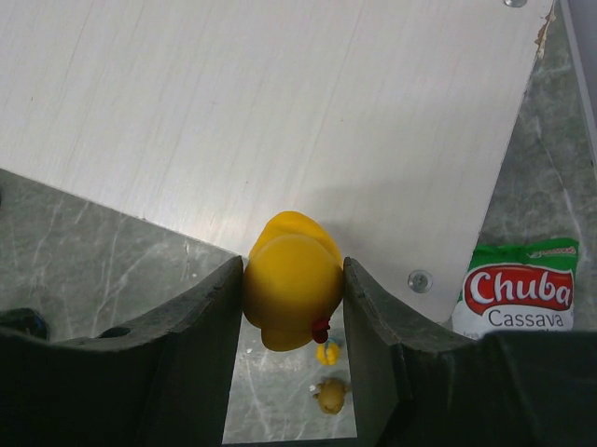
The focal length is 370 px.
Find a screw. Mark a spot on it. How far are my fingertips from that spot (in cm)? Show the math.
Where the fingertips would meet: at (292, 267), depth ≈ 14.9 cm
Screw: at (420, 279), depth ≈ 18.8 cm
Forward = object depth − fingertip depth = 18.8 − 14.9 = 3.9 cm
Right of the fingertips ≈ 6.4 cm
Down from the fingertips ≈ 1.2 cm
Straight-line distance = √(forward² + right² + down²) = √(3.9² + 6.4² + 1.2²) = 7.6 cm
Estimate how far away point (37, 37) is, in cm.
23.6
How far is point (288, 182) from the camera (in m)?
0.203
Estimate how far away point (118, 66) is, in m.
0.225
